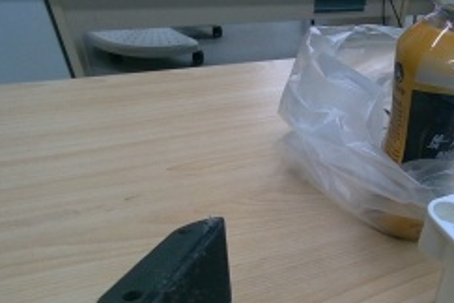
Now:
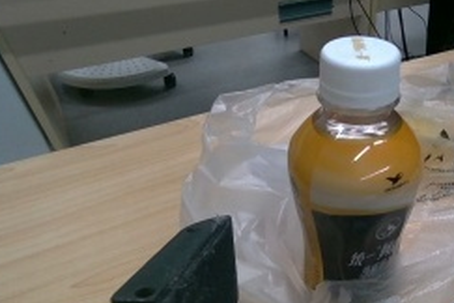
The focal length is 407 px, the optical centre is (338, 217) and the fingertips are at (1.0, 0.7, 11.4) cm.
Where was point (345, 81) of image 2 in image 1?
out of view
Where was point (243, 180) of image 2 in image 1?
[343, 80]
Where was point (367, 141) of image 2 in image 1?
out of view
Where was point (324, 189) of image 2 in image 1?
[428, 69]
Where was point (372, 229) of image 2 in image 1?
out of view
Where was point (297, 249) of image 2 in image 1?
[380, 141]
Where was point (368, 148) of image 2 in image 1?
out of view
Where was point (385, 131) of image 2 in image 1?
out of view
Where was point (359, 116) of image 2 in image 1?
out of view
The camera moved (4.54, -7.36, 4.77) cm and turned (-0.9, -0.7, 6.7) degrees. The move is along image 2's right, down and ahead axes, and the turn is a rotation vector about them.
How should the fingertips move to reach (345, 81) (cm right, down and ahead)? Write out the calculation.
Match in image 1: out of view, so can't triangulate
Depth ≈ 14.2 cm
Right of the camera = (x - centre x) × depth / focal length = (345 - 338) × 14.2 / 407 = 0.2 cm
Down from the camera = (y - centre y) × depth / focal length = (81 - 217) × 14.2 / 407 = -4.7 cm
Offset = (right, down, depth) - fingertips = (0.2, -4.7, 14.2) - (1.0, 0.7, 11.4) = (-0.8, -5.4, 2.8) cm
Between the fingers? no
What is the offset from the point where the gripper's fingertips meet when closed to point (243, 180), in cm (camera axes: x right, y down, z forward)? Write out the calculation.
Match in image 1: (343, 80)
Lens distortion: small
With the camera's turn undone = (343, 80) rotated by (0.9, 0.7, -6.7) degrees = (332, 73)
Shift in y = 73 - 180 = -107 px
Pixels from centre = 73 - 217 = -144 px
Depth = (focal length × move down - pixels from centre × move ahead) / shift = (407 × (-7.36) - (-144) × 4.77) / (-107) = (-2995.52 - (-686.88)) / (-107) = -2308.64 / (-107) = 21.6 cm
Right of the camera = (x - centre x) × depth / focal length = (243 - 338) × 21.6 / 407 = -5.0 cm
Down from the camera = (y - centre y) × depth / focal length = (180 - 217) × 21.6 / 407 = -2.0 cm
Offset = (right, down, depth) - fingertips = (-5.0, -2.0, 21.6) - (1.0, 0.7, 11.4) = (-6.0, -2.7, 10.2) cm
Between the fingers? no
